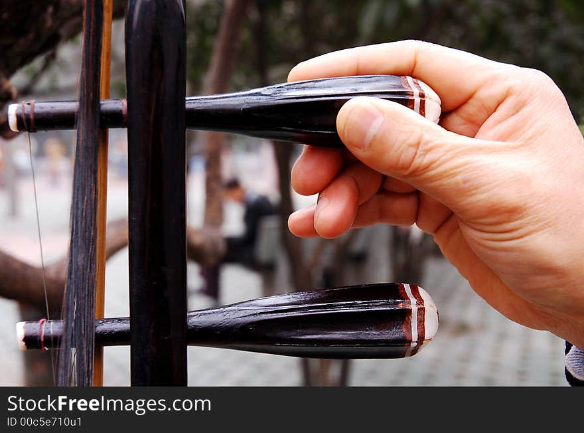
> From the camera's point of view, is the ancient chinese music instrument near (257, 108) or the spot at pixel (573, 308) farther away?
The spot at pixel (573, 308)
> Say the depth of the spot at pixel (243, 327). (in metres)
0.356 metres
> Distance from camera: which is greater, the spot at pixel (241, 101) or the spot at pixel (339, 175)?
The spot at pixel (339, 175)
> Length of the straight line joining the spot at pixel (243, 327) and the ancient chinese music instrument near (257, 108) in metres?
0.084 metres
